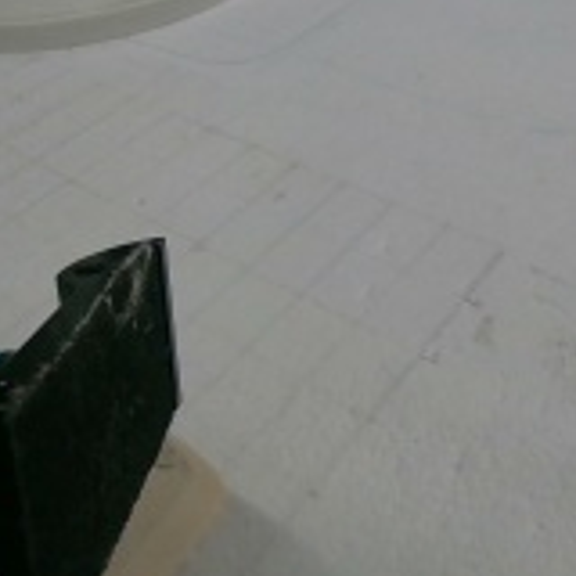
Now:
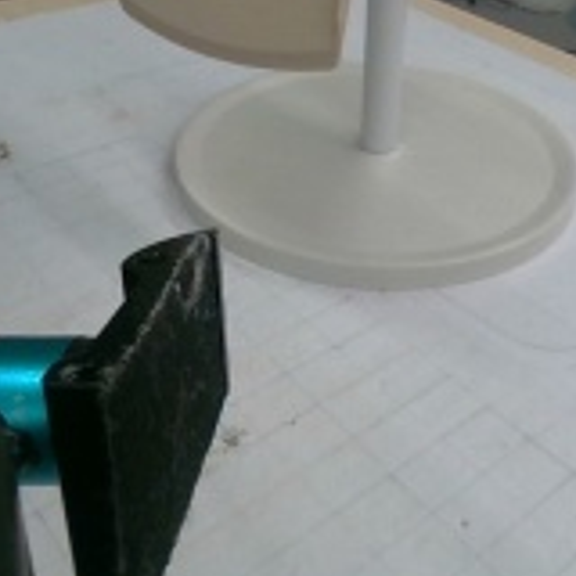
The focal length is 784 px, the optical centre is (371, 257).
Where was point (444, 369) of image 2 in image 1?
[130, 94]
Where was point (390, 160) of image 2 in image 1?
out of view
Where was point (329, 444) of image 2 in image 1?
[7, 170]
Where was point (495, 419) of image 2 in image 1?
[178, 121]
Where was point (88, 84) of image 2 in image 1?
out of view
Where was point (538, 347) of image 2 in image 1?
[226, 62]
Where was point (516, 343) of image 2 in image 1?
[204, 63]
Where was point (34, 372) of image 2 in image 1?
on the gripper
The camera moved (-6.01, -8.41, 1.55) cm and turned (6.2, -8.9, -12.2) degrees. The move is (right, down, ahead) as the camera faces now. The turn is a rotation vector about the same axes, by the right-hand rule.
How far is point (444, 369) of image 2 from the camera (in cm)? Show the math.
Same point in image 1: (130, 94)
Lens distortion: small
With the camera's turn undone = (130, 94) rotated by (-6.2, 8.9, 12.2) degrees = (289, 152)
Shift in y = 152 − 369 = -217 px
Pixels from centre = 152 − 257 = -105 px
Depth = (focal length × move down − pixels from centre × move ahead) ÷ shift = (784 × (-8.41) − (-105) × 1.55) ÷ (-217) = (-6593.44 − (-162.75)) ÷ (-217) = -6430.69 ÷ (-217) = 29.6 cm
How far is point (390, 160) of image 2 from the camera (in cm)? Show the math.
Same point in image 1: out of view, so can't triangulate
Depth ≈ 39.8 cm
